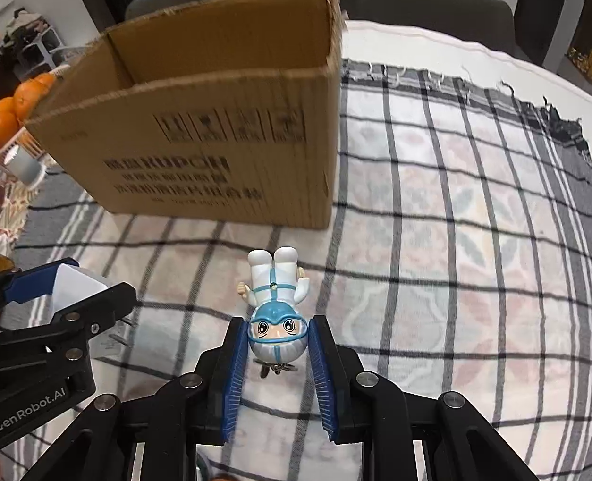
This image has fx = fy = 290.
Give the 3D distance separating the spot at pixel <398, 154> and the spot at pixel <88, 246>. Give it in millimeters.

338

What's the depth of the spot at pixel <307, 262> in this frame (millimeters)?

231

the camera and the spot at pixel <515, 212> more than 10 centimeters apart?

yes

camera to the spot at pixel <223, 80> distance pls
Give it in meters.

0.112

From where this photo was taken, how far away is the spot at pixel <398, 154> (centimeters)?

27.3

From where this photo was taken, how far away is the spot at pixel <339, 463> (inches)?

6.4

